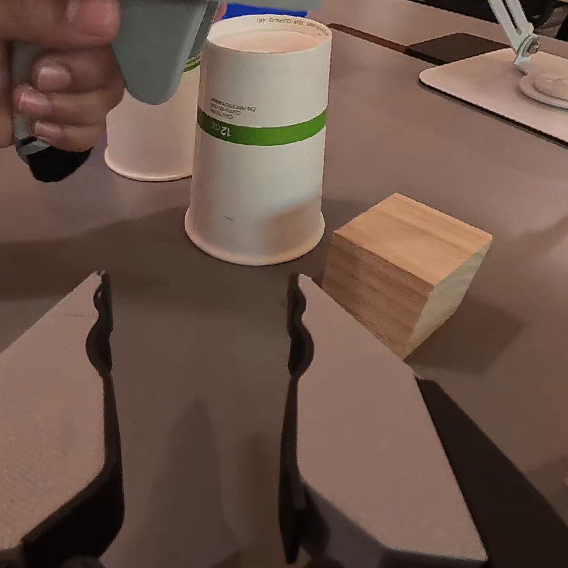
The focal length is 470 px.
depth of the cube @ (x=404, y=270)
20.8 cm
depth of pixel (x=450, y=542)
6.6 cm
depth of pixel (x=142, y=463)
17.7 cm
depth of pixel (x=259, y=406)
20.5 cm
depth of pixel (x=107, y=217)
30.1 cm
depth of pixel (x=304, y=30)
23.8 cm
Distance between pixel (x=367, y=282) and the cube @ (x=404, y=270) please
2.1 cm
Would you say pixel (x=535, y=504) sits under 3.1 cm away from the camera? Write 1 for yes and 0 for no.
0
